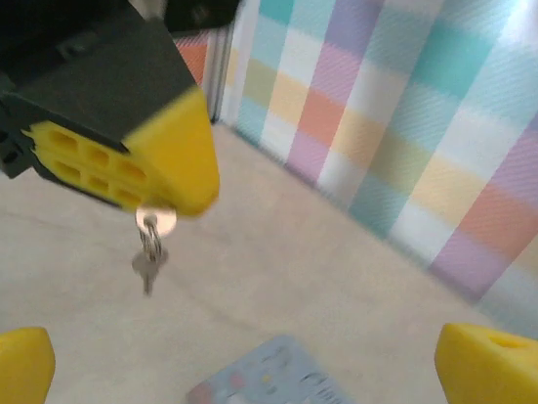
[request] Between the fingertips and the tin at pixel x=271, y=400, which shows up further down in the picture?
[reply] the tin at pixel x=271, y=400
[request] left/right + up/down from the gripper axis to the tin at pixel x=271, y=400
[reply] 29 mm right / 240 mm down
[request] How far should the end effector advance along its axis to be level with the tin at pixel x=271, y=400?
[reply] 161 mm
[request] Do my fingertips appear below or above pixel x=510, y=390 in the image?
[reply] above
